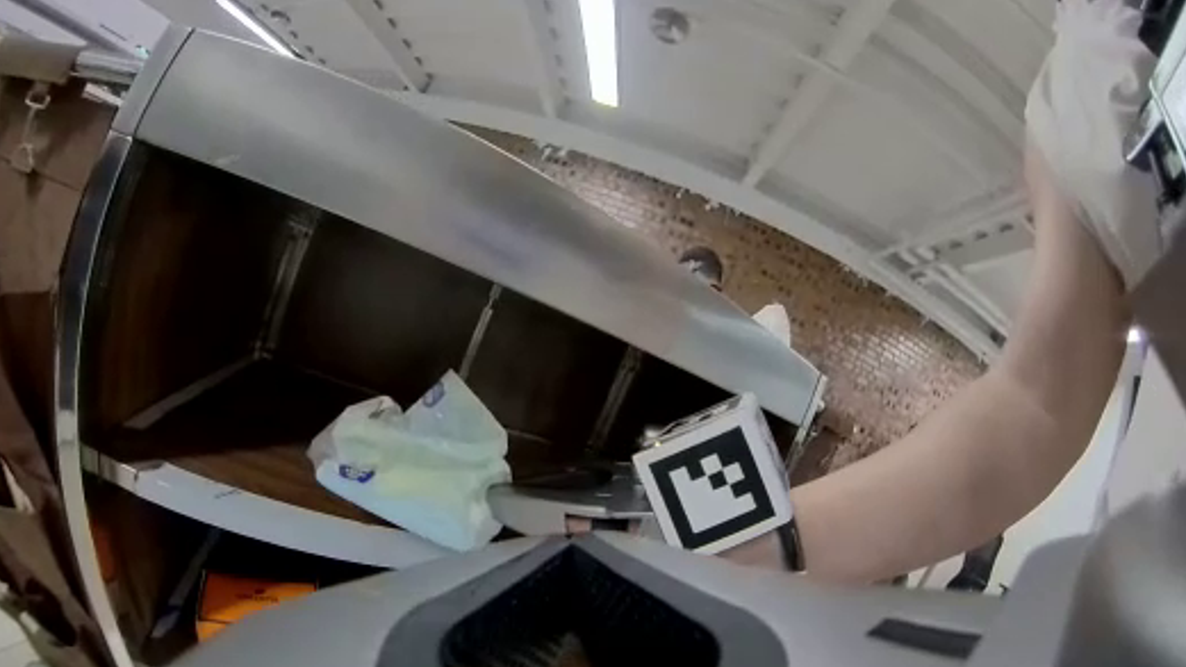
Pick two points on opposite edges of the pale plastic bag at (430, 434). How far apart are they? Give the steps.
Actual span ≈ 13.5 cm
Edges: (387, 521), (458, 378)
Span in pixels = √((458 − 387)² + (521 − 378)²) = 160 px
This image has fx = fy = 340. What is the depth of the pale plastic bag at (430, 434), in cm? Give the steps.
Distance from the camera = focal length × actual span ÷ span in pixels = 340 × 13.5 ÷ 160 = 28.7 cm
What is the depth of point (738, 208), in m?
2.180
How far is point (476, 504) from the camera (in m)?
0.249
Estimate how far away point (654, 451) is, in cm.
17.0
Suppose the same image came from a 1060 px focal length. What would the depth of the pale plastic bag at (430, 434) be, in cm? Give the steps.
Distance from the camera = focal length × actual span ÷ span in pixels = 1060 × 13.5 ÷ 160 = 89.4 cm
